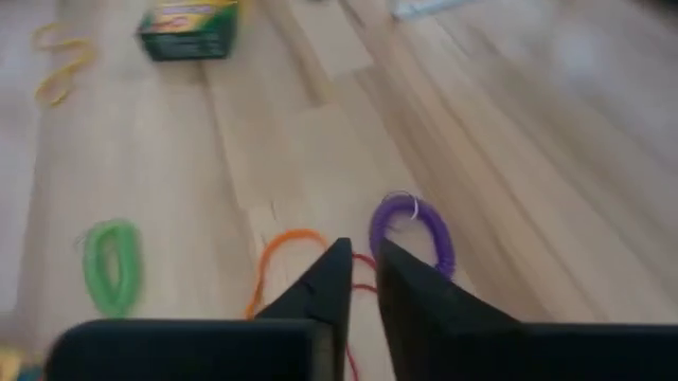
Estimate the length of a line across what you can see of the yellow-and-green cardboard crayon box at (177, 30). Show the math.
Real size ~ 8.1 cm
Endpoints: (138, 30), (236, 30)
Size in the image = 236 - 138 = 98 px
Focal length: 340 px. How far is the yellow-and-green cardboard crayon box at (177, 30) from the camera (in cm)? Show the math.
Depth = focal length * real size / size in the image = 340 * 8.1 / 98 = 28.1 cm
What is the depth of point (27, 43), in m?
0.339
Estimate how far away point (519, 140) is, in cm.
23.2
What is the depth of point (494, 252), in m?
0.194
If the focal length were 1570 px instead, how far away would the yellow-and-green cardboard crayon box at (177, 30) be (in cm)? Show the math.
Depth = focal length * real size / size in the image = 1570 * 8.1 / 98 = 129.8 cm
